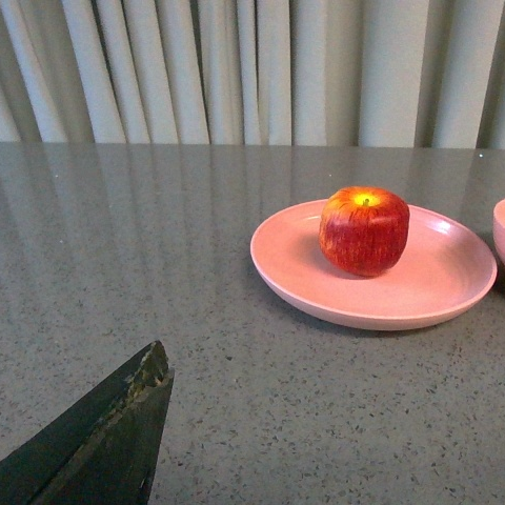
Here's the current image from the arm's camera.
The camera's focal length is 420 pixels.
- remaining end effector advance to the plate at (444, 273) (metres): 0.220
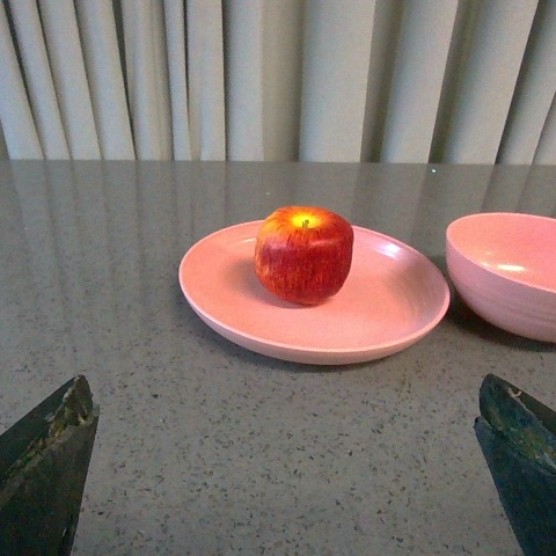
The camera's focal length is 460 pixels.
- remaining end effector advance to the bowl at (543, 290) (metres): 0.154
